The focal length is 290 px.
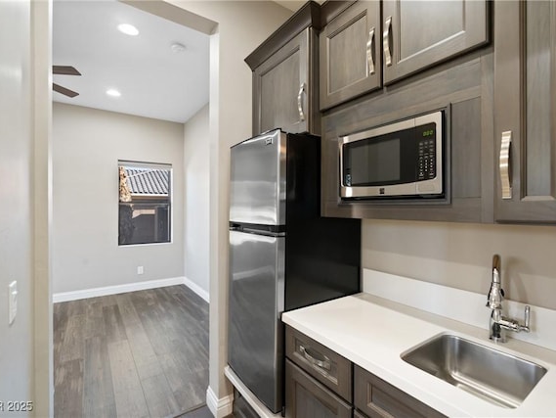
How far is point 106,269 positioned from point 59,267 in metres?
0.59

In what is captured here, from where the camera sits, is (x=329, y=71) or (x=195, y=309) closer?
(x=329, y=71)

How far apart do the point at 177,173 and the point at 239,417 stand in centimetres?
410

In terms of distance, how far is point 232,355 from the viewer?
186cm

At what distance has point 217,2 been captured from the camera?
77.1 inches

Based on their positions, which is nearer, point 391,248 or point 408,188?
point 408,188

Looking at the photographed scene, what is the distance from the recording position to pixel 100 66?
3.13 meters

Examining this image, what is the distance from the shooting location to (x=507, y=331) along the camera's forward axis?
117 centimetres

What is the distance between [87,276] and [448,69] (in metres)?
5.12

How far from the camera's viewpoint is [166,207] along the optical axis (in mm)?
5192

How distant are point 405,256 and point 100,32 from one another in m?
3.00

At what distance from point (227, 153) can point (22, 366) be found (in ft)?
4.78

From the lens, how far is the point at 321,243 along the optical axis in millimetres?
1622

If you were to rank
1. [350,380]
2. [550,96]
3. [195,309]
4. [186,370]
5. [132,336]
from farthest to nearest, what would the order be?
1. [195,309]
2. [132,336]
3. [186,370]
4. [350,380]
5. [550,96]

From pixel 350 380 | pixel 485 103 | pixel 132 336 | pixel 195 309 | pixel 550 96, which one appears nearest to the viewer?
pixel 550 96

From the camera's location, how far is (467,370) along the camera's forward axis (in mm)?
1180

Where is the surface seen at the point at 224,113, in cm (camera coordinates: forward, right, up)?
(200, -36, 66)

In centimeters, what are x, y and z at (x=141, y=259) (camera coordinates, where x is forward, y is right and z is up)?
(485, -224, -84)

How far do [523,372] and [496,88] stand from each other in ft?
3.30

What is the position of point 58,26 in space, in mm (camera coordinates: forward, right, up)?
(2457, -1804, 1496)

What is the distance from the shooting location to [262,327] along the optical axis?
5.11 feet

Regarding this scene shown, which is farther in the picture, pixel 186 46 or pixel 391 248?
pixel 186 46

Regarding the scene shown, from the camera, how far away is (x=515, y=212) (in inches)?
33.3
